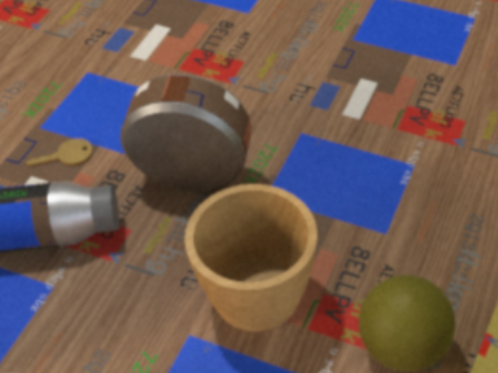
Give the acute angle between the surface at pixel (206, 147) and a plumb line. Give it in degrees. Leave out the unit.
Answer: 0
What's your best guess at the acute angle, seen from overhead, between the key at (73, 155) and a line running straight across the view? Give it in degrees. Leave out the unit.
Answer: 35
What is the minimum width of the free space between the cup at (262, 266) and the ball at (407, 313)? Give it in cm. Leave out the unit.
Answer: 4
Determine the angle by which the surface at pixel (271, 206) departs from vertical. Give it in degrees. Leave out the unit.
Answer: 5
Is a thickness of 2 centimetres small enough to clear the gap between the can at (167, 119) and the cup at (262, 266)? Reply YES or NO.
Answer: YES.
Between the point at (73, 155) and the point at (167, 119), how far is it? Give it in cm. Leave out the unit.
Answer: 12
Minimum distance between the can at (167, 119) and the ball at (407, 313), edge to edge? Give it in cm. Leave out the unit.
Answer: 13
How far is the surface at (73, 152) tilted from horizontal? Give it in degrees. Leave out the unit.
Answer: 0
